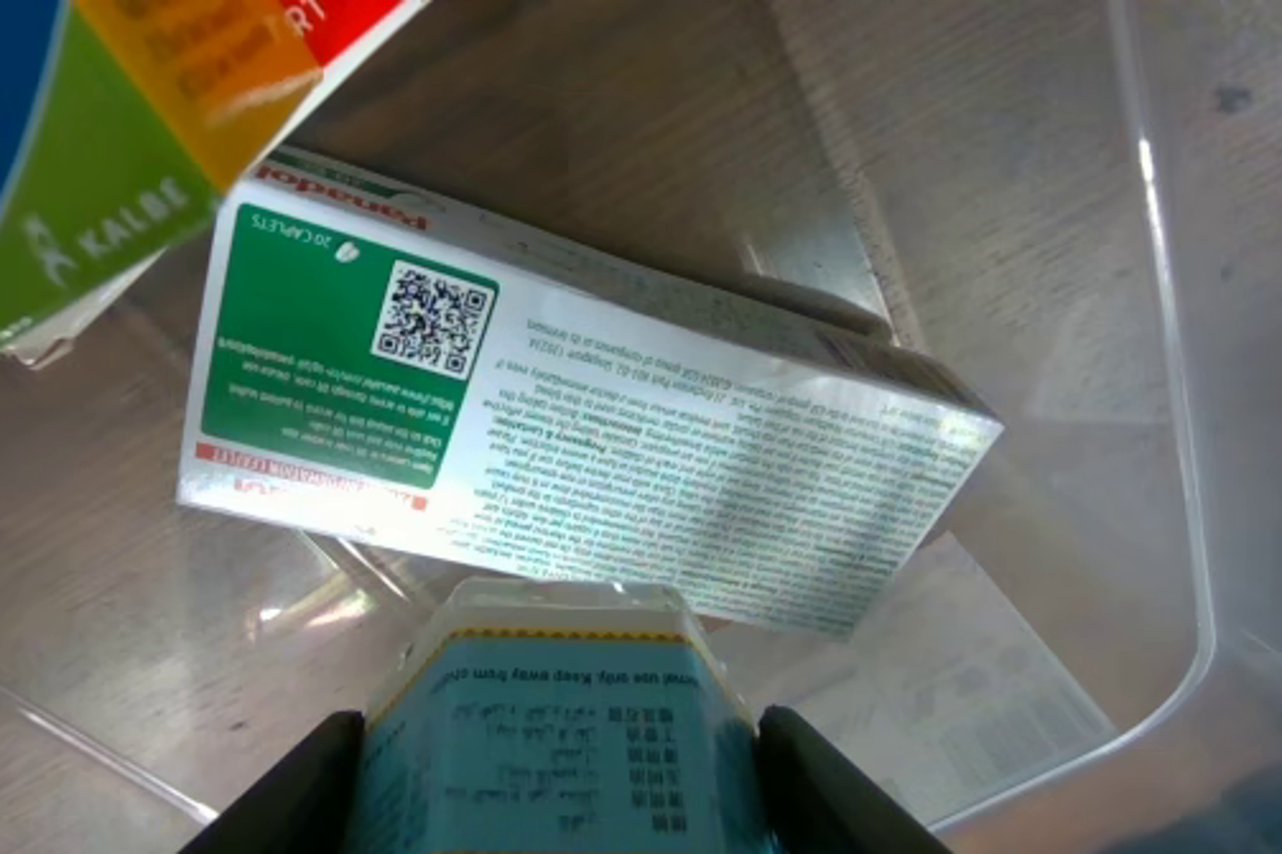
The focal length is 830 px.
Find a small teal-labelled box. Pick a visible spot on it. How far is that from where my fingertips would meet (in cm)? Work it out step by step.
Where the fingertips would meet: at (567, 754), depth ≈ 9.5 cm
Small teal-labelled box: at (556, 763), depth ≈ 7.0 cm
Forward = object depth − fingertip depth = 7.0 − 9.5 = -2.5 cm
Right of the fingertips ≈ -0.1 cm
Down from the fingertips ≈ -0.8 cm
Distance = √(forward² + right² + down²) = √((-2.5)² + (-0.1)² + (-0.8)²) = 2.6 cm
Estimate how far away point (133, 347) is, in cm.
14.3
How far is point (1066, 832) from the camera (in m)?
0.269
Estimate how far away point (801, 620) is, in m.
0.147
